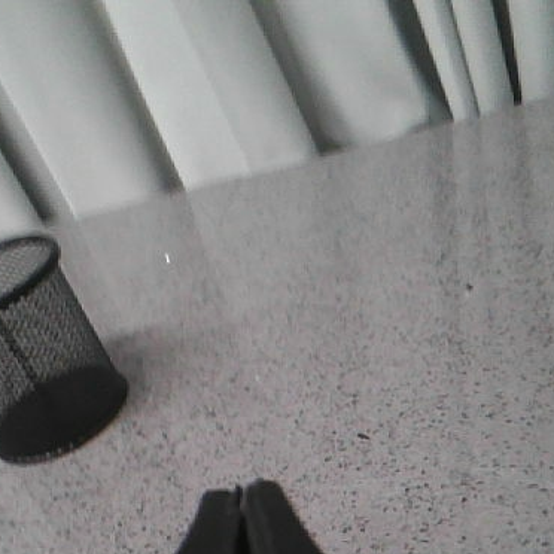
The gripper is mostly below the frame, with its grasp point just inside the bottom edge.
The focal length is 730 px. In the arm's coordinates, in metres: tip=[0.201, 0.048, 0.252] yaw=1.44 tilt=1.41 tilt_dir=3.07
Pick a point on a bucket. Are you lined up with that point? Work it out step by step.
Bucket: pixel (12, 347)
Spot straight below the gripper: below the image
Offset right in the image ≈ -0.136 m
Offset up in the image ≈ 0.223 m
Image right, in the arm's axes = (cos(yaw), sin(yaw)) = (cos(1.44), sin(1.44)) = (0.130, 0.991)
Image up, in the arm's axes = (-sin(yaw), cos(yaw)) = (-0.991, 0.130)
Move = offset right × image right + offset up × image up = -0.136 × (0.130, 0.991) + 0.223 × (-0.991, 0.130) = (-0.239, -0.106) m
Goal = tip + move = (0.201, 0.048) + (-0.239, -0.106) = (-0.038, -0.058) m
Distance to move = √((-0.239)² + (-0.106)²) = 0.261 m
Lined up (within 0.02 m)? 0.261 ≥ 0.02, so no
